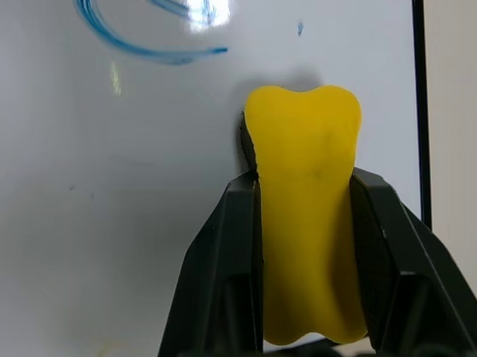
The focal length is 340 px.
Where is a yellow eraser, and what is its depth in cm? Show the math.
Position in the image: (304, 203)
Opposite edges: (302, 92), (308, 332)
Size in pixels = √((308 - 302)² + (332 - 92)²) = 240 px
Actual size ≈ 5.9 cm
Depth = focal length × actual size / size in pixels = 340 × 5.9 / 240 = 8.4 cm
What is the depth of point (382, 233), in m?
0.068
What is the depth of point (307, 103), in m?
0.090
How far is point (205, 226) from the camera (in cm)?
7.1
